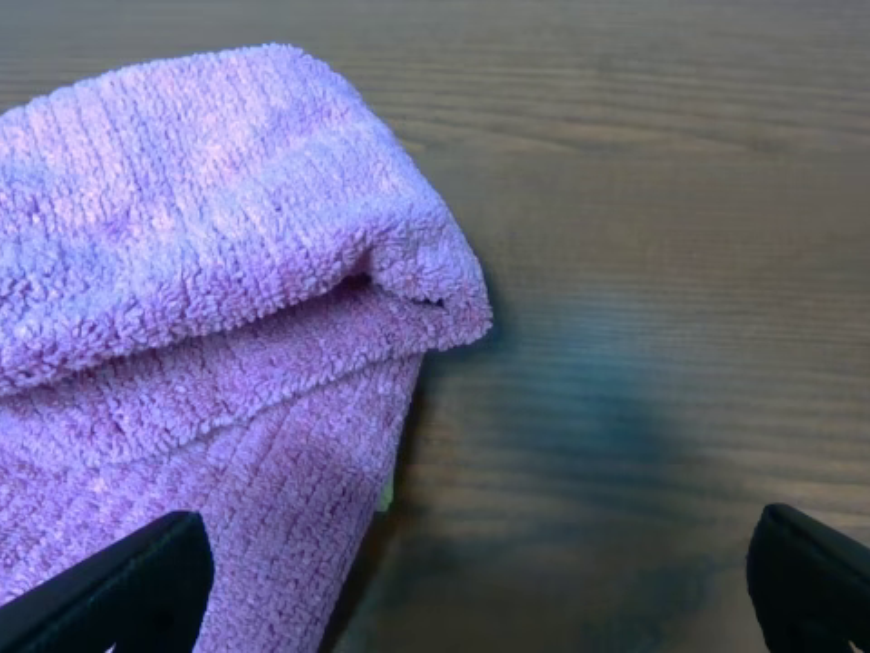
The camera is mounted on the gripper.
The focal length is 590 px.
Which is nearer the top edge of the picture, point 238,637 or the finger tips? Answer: the finger tips
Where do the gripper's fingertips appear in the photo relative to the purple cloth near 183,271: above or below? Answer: below
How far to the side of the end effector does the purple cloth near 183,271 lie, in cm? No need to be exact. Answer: left by 7 cm
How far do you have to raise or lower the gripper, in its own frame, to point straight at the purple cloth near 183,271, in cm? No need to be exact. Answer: up by 2 cm
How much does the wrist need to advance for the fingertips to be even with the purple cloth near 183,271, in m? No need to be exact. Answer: 0.07 m
